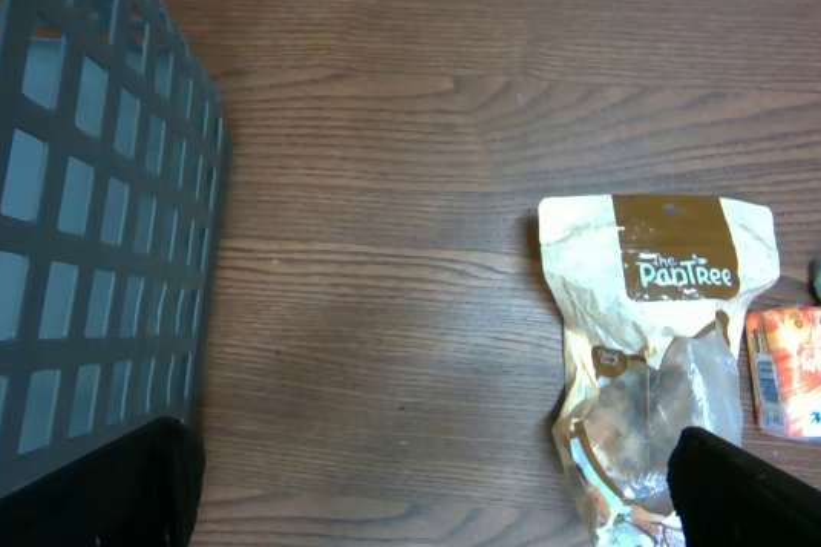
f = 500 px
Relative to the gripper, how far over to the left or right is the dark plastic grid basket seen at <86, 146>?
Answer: left 0.122 m
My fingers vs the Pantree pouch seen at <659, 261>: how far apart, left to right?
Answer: right 0.130 m
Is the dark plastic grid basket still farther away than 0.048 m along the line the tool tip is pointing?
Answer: yes
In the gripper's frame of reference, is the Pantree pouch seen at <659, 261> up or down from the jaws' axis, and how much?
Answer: down 0.046 m
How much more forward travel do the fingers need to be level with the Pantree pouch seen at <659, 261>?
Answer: 0.185 m
